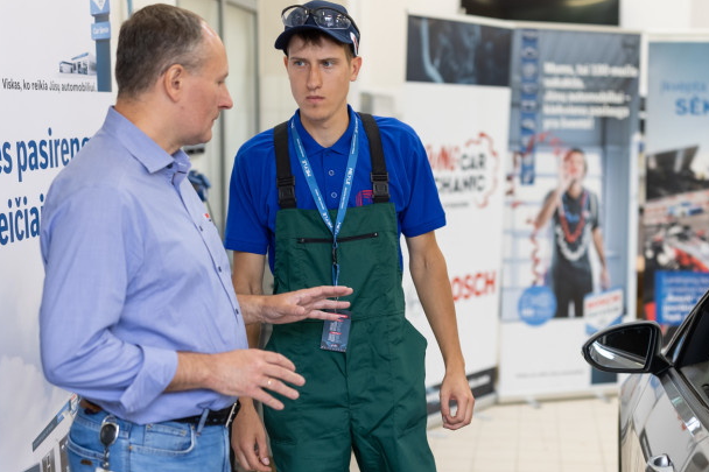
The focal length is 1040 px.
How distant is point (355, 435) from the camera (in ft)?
8.00

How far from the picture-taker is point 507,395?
609 cm

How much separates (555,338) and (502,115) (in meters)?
1.37

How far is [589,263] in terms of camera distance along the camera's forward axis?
6.16m

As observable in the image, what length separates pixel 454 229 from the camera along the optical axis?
18.3 ft

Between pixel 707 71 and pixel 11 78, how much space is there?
5.03 metres

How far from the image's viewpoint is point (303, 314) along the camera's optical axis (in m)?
2.16

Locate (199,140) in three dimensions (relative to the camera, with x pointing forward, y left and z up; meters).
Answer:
(2.06, 0.30, 0.18)

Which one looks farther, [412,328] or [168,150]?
[412,328]

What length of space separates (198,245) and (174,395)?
0.28 metres

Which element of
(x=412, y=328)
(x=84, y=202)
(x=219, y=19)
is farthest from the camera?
(x=219, y=19)

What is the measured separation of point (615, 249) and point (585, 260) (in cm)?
25

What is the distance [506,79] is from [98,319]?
4.42 meters

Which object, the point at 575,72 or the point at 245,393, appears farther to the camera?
the point at 575,72

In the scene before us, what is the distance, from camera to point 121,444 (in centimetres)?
191

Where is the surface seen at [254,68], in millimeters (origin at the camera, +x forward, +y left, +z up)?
(6311, 588, 997)

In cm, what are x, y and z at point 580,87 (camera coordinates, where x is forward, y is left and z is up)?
(608, -133, 87)

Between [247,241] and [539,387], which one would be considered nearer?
[247,241]

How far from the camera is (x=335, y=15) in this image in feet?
8.08

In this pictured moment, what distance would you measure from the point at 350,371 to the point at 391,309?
174mm

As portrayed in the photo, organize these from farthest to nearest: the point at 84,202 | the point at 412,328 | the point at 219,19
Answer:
the point at 219,19 > the point at 412,328 > the point at 84,202

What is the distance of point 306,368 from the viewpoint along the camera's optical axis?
2400 mm

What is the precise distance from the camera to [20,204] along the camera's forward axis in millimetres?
2377
